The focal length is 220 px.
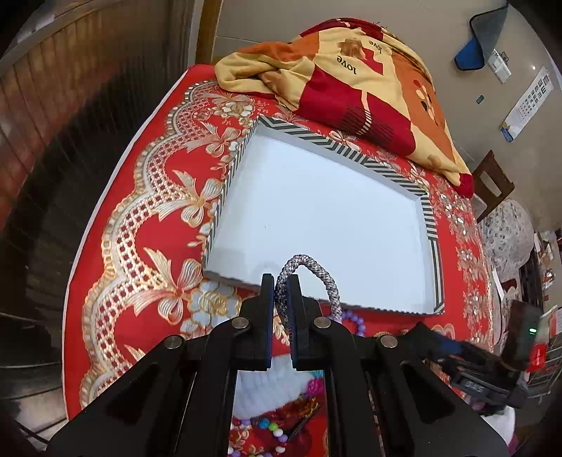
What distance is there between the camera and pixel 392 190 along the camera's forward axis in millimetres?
349

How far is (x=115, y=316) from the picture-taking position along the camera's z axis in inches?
6.17

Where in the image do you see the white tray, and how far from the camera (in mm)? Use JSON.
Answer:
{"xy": [433, 246], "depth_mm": 293}

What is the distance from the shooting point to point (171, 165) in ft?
0.797

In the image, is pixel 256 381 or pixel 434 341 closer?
pixel 256 381

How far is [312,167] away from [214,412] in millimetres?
308

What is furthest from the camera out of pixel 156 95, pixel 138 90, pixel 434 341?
pixel 156 95

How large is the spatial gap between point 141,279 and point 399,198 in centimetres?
40.8

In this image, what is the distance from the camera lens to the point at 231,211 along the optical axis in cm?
23.8

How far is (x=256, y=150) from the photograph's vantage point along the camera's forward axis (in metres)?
0.287

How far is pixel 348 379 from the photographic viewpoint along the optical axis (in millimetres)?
52

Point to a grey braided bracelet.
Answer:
(318, 272)

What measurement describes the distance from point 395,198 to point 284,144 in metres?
0.214

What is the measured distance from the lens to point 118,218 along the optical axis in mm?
196

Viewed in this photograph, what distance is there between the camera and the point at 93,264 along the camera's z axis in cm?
16.7

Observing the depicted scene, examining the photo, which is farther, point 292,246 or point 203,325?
point 292,246

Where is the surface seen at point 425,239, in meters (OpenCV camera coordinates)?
(0.256, 0.016, 0.313)

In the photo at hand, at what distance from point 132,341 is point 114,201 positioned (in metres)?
0.159

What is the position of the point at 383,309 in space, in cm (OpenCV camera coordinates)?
(11.5, 8.6, 20.5)
